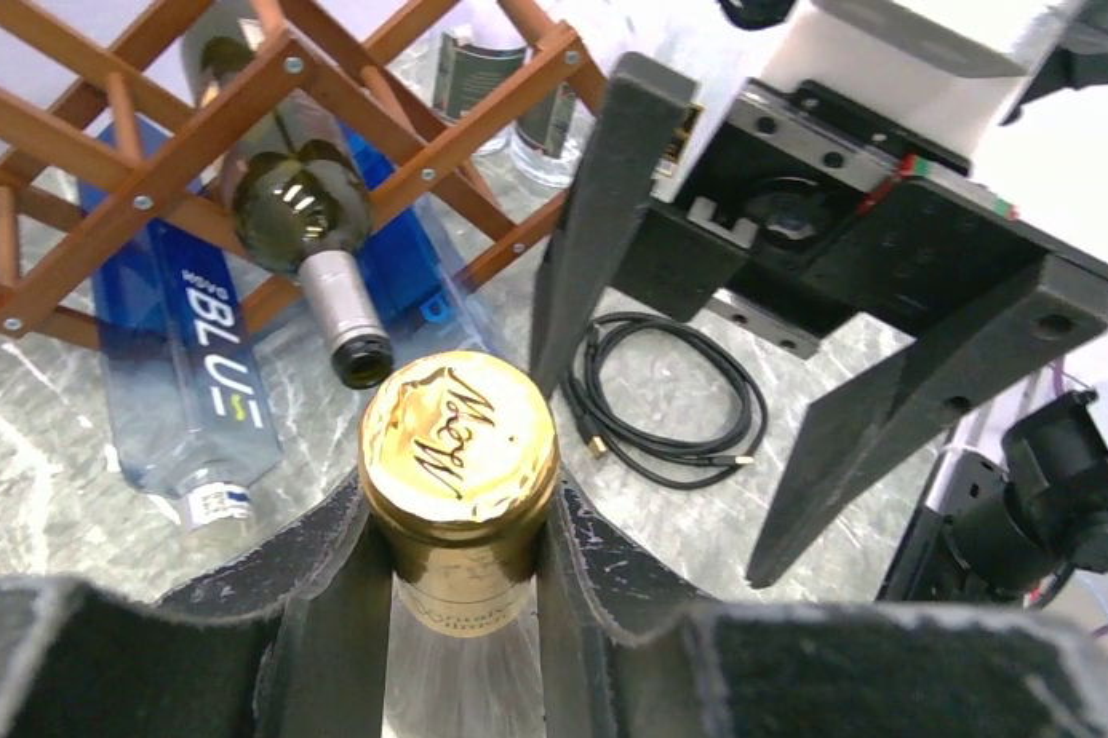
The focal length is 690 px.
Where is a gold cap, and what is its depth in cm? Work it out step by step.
Position in the image: (461, 464)
Edges: (377, 521), (558, 461)
Size in pixels = sqrt((558 - 377)^2 + (521 - 461)^2) = 191 px
True size ≈ 2.8 cm
Distance = focal length * true size / size in pixels = 690 * 2.8 / 191 = 10.1 cm
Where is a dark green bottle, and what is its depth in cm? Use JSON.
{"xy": [294, 192], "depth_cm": 34.7}
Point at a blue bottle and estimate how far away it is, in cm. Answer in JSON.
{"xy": [192, 427], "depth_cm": 33.2}
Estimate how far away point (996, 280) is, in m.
0.182
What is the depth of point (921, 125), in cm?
17.3
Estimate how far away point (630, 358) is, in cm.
56.4
